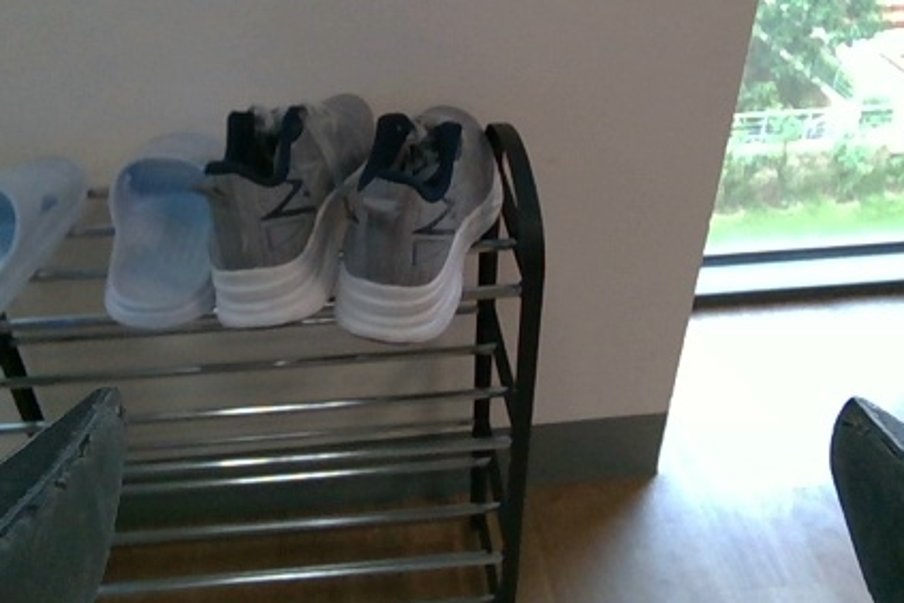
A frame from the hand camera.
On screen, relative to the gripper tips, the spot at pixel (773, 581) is lower.
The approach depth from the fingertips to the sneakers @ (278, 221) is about 36.9 centimetres.
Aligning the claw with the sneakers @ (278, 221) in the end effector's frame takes 8.9 centimetres to the left and 18.3 centimetres down.
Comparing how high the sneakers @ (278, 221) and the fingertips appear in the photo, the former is higher.
